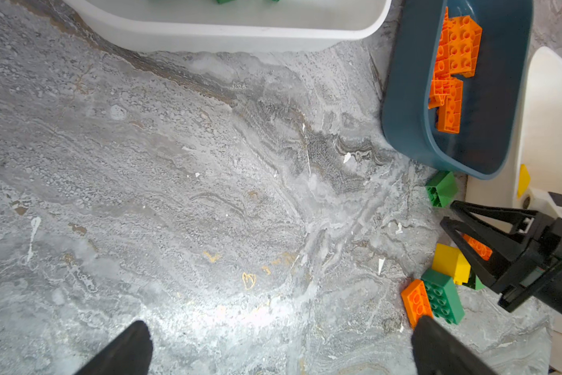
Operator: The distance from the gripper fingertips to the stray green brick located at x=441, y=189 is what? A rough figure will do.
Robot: 33 cm.
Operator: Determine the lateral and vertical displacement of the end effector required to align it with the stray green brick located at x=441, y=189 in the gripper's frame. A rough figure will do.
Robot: Right by 21 cm; down by 8 cm.
